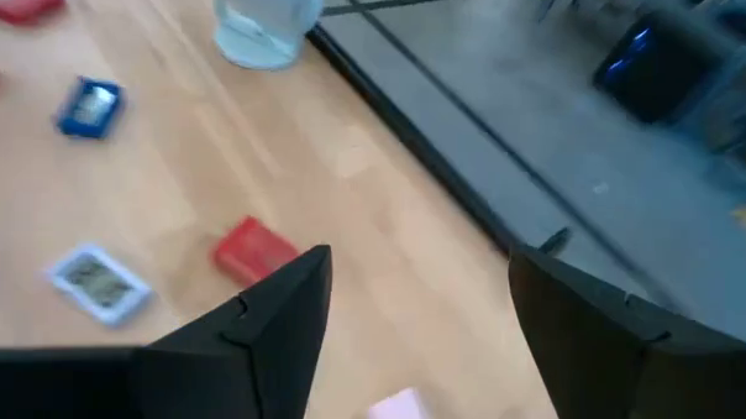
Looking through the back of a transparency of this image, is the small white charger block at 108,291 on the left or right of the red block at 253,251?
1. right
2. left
1

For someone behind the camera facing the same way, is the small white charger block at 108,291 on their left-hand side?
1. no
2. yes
2

